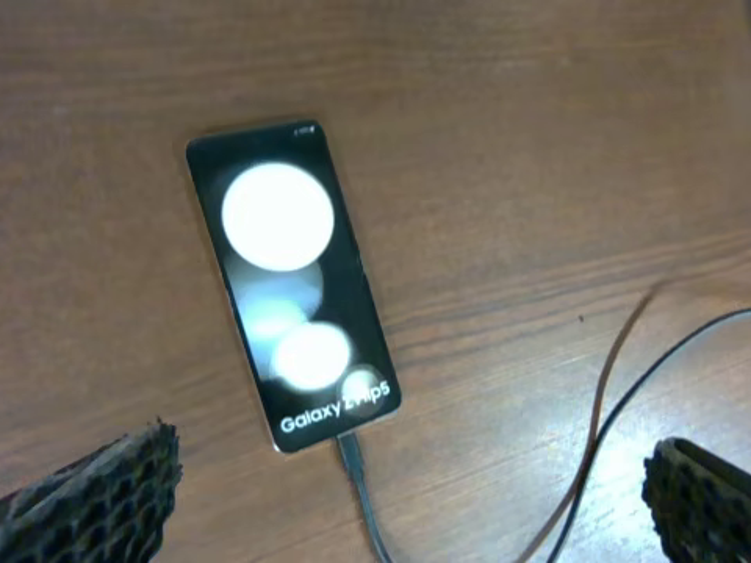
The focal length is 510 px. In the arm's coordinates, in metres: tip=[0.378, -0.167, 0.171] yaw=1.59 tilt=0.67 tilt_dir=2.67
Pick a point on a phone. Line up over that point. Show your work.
Phone: pixel (260, 169)
Going straight down, the gripper lands at: (299, 387)
Offset right in the image ≈ -0.024 m
Offset up in the image ≈ 0.111 m
Image right, in the arm's axes = (cos(yaw), sin(yaw)) = (cos(1.59), sin(1.59)) = (-0.019, 1.000)
Image up, in the arm's axes = (-sin(yaw), cos(yaw)) = (-1.000, -0.019)
Move = offset right * image right + offset up * image up = -0.024 * (-0.019, 1.000) + 0.111 * (-1.000, -0.019) = (-0.111, -0.026) m
New position = tip + move = (0.378, -0.167) + (-0.111, -0.026) = (0.267, -0.193) m
Length of the move = sqrt((-0.111)^2 + (-0.026)^2) = 0.114 m
Lined up already (within 0.02 m)? 0.114 >= 0.02, so no
